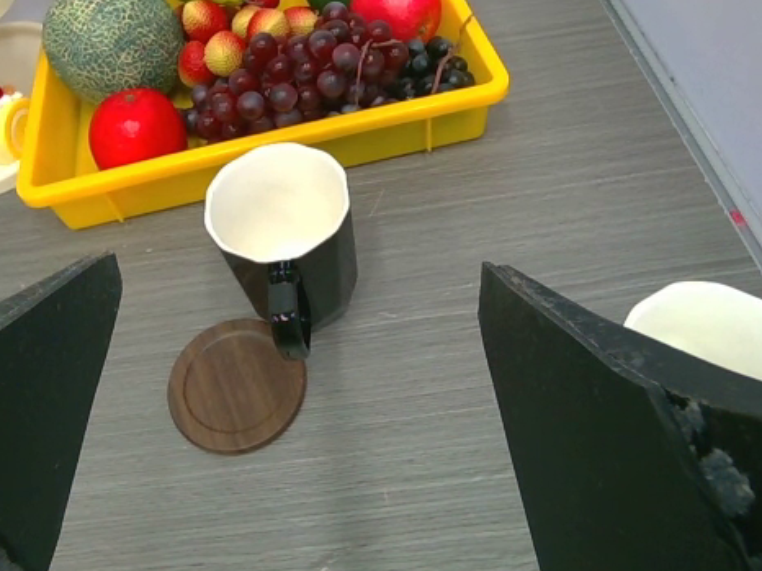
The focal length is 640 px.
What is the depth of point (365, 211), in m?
0.49
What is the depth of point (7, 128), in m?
0.55
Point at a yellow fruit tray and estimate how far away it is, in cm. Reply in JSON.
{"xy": [102, 203], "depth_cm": 48.8}
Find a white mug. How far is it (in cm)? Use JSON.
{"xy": [708, 321], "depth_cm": 29.0}
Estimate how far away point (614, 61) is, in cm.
55.0
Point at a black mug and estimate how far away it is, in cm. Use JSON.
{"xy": [277, 200], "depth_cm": 38.7}
